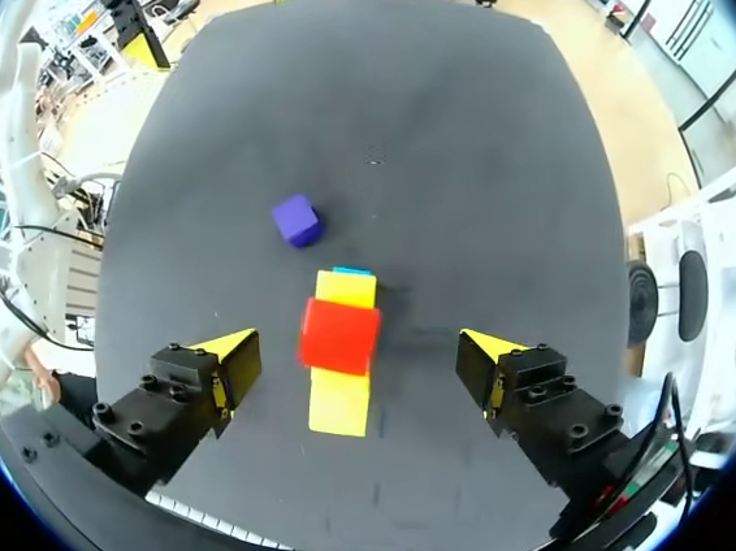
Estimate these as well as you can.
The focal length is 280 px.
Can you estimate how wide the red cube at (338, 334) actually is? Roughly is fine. 0.03 metres
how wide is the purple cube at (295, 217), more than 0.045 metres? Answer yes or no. no
